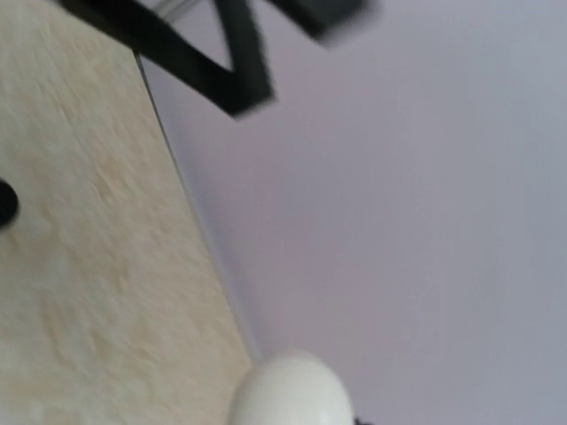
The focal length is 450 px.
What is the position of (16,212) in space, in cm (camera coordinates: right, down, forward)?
(-23.8, -0.1, 37.5)

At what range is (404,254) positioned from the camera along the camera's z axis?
2.013 feet

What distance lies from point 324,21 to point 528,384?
24.38 inches

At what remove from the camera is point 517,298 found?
55.2 centimetres

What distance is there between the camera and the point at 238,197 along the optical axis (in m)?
0.719

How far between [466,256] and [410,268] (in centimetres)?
7.8

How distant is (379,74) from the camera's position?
64.4 cm

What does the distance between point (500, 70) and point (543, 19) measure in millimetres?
101

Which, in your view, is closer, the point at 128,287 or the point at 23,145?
the point at 23,145

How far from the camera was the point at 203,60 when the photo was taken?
13.5 cm

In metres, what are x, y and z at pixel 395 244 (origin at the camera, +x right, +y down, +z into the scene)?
(0.163, 0.045, 0.620)

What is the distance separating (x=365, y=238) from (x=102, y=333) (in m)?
0.376

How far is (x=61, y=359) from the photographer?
14.34 inches

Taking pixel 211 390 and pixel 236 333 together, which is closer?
pixel 211 390

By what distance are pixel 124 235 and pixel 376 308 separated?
1.163 ft

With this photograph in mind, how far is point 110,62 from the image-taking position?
27.30 inches

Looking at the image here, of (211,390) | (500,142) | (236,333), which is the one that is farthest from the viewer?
(236,333)

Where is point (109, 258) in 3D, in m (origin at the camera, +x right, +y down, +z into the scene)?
(-0.189, 0.050, 0.484)

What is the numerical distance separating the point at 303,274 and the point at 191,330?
194 millimetres

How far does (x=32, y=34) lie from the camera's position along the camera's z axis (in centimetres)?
53.9

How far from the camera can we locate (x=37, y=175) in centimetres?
44.2

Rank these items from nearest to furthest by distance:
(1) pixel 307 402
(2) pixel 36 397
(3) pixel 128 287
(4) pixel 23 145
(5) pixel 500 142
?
(1) pixel 307 402 → (2) pixel 36 397 → (4) pixel 23 145 → (3) pixel 128 287 → (5) pixel 500 142

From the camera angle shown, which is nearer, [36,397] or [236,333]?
[36,397]
